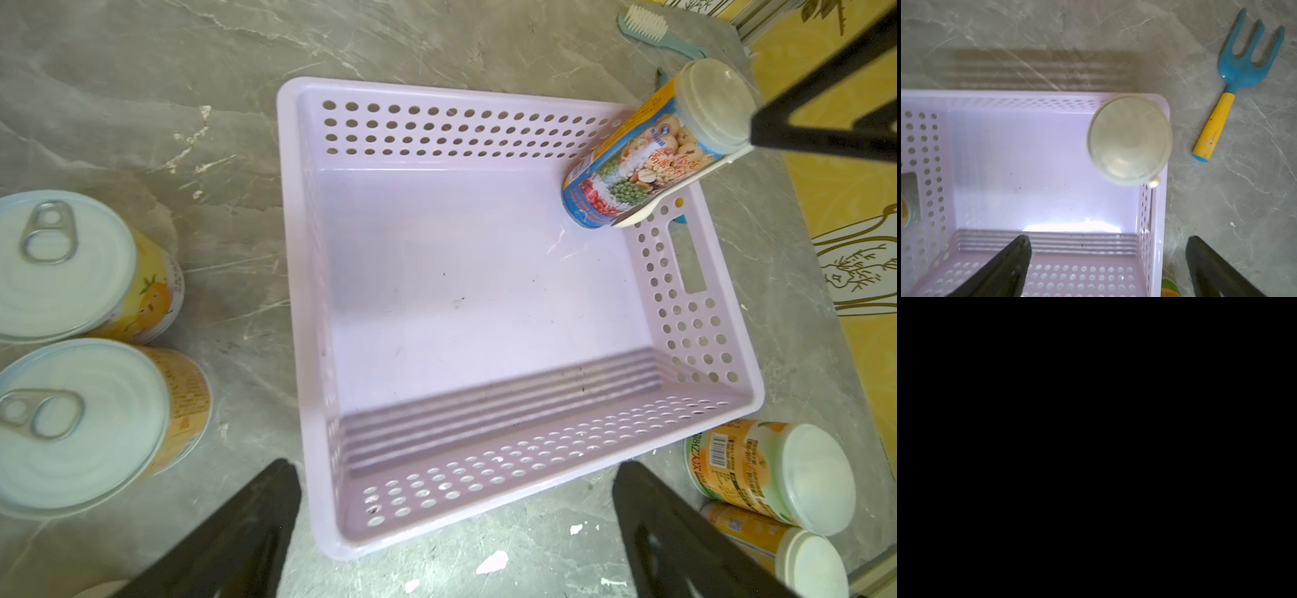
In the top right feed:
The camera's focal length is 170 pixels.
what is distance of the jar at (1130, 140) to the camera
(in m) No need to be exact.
0.12 meters.
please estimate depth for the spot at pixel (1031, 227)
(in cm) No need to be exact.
29 centimeters.
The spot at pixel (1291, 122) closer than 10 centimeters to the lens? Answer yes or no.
No.
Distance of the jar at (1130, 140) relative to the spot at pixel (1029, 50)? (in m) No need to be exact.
0.23 meters.
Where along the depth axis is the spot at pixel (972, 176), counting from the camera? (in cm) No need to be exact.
29 centimeters.
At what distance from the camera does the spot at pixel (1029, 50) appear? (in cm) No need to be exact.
26 centimeters.
